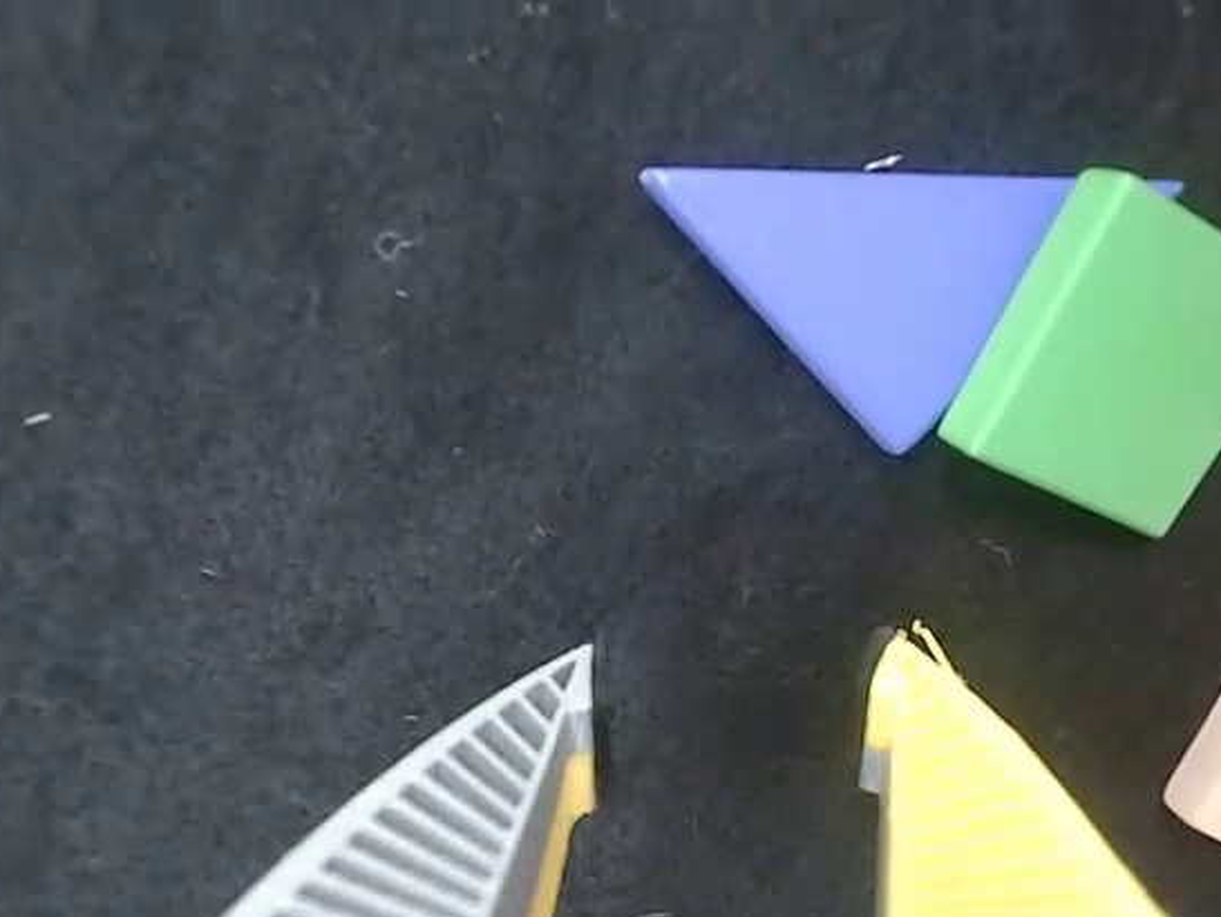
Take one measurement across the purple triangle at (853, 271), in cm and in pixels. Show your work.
Physical size ≈ 2.9 cm
Opposite edges: (850, 411), (856, 172)
Size in the image = √((856 - 850)² + (411 - 172)²) = 239 px
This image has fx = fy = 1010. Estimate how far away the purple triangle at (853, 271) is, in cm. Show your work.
Depth = focal length × physical size / size in the image = 1010 × 2.9 / 239 = 12.3 cm
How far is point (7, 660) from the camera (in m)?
0.14
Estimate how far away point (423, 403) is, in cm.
13.5
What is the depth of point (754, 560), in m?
0.14
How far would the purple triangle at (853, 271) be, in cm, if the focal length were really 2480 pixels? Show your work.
Depth = focal length × physical size / size in the image = 2480 × 2.9 / 239 = 30.1 cm
